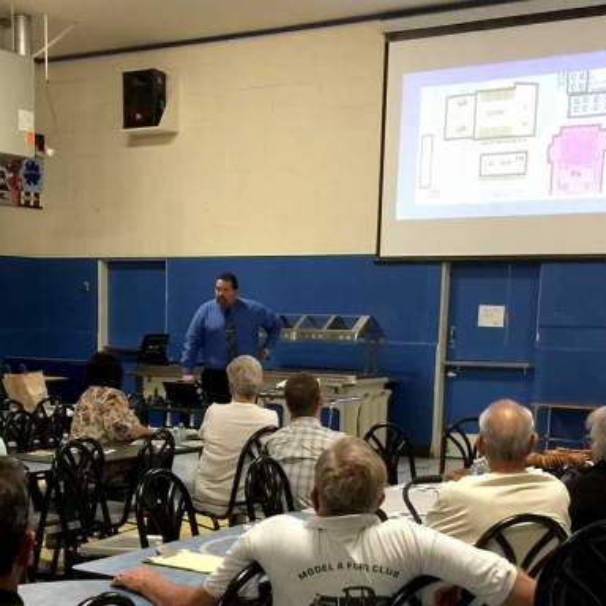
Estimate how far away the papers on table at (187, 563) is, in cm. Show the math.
Edge pixels: (146, 557), (216, 570)
Actual size ≈ 20.3 cm
Apparent size = √((216 − 146)² + (570 − 557)²) = 71 px
Focal length ≈ 790 px
Distance = focal length × actual size ÷ apparent size = 790 × 20.3 ÷ 71 = 225.9 cm
